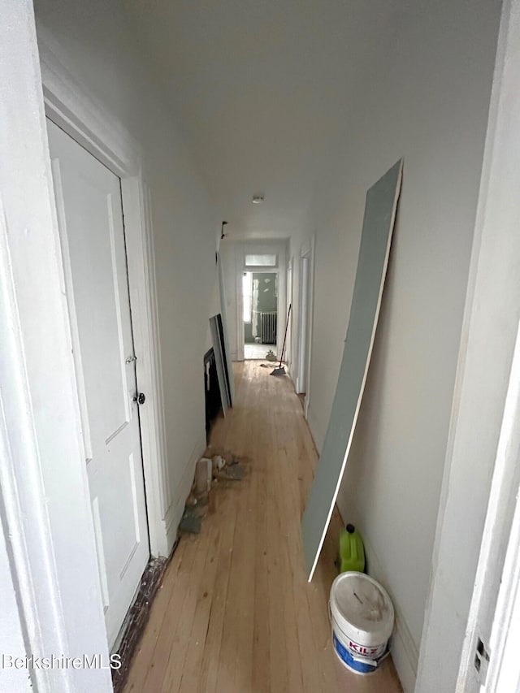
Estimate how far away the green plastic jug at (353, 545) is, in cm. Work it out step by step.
Opposite edges: (350, 523), (350, 572)
Physical size ≈ 26.4 cm
Size in the image = 572 - 523 = 49 px
Focal length ≈ 280 px
Depth = focal length · physical size / size in the image = 280 · 26.4 / 49 = 150.9 cm
